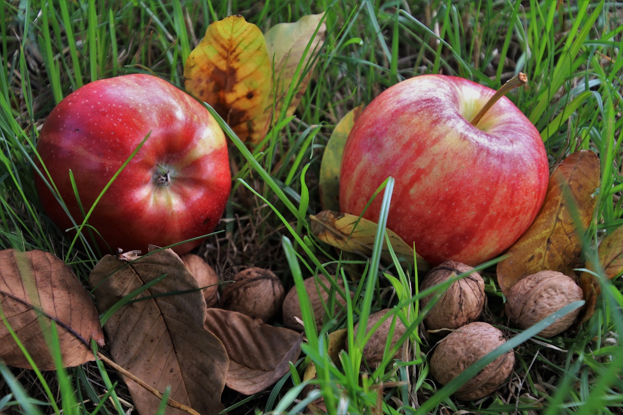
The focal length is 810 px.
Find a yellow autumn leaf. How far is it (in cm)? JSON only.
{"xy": [556, 224], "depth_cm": 33.1}
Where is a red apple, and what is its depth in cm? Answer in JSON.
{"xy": [446, 168], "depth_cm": 30.9}
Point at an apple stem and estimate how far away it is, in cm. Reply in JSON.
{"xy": [500, 95], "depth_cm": 32.2}
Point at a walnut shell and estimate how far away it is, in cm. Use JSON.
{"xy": [467, 355], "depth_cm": 29.5}
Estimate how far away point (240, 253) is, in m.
0.361
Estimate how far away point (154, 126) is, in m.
0.318
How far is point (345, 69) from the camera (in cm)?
39.7
